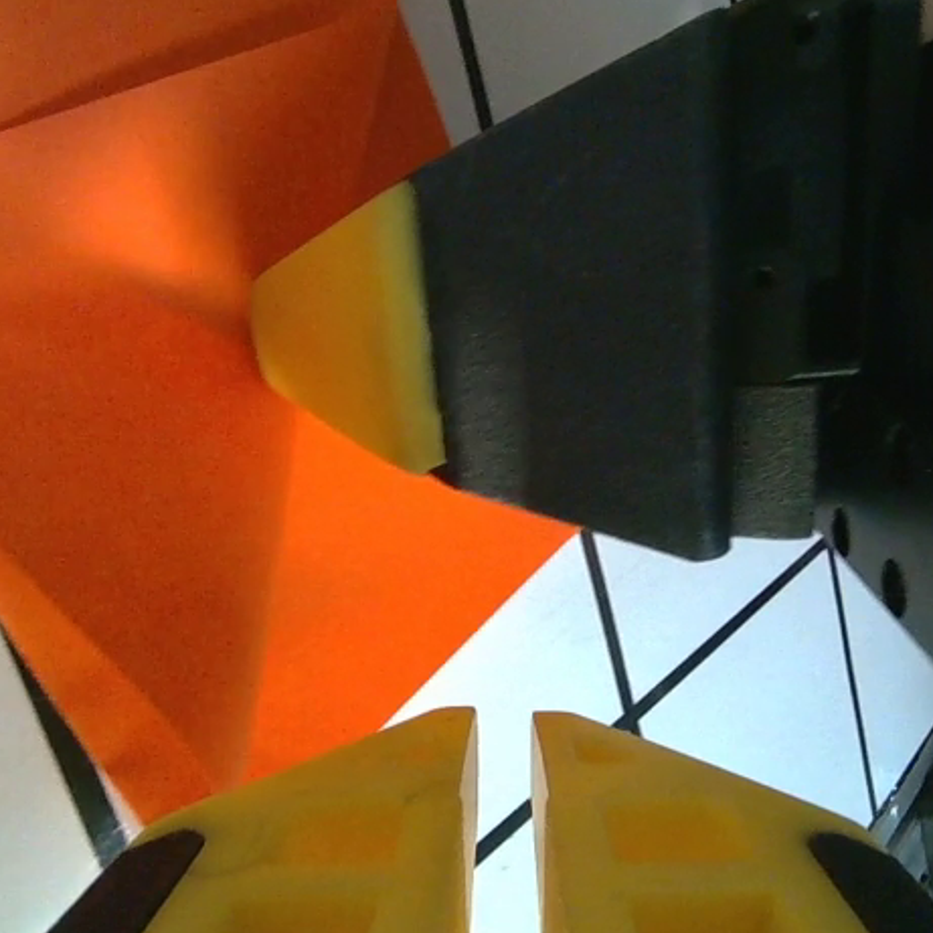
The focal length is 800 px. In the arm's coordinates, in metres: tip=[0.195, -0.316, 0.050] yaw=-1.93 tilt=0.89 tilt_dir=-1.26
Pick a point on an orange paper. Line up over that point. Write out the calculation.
Orange paper: at (86, 150)
Spot straight below the gripper: (310, 684)
Error right in the image: about -0.035 m
Error up in the image: about 0.073 m
Image right, in the arm's axes = (cos(yaw), sin(yaw)) = (cos(-1.93), sin(-1.93)) = (-0.352, -0.936)
Image up, in the arm's axes = (-sin(yaw), cos(yaw)) = (0.936, -0.352)
Move = error right * image right + error up * image up = -0.035 * (-0.352, -0.936) + 0.073 * (0.936, -0.352) = (0.081, 0.007) m
Goal = tip + move = (0.195, -0.316) + (0.081, 0.007) = (0.276, -0.309) m
Length of the move = sqrt(0.081^2 + 0.007^2) = 0.081 m
Lined up already (within 0.02 m)? 0.081 >= 0.02, so no
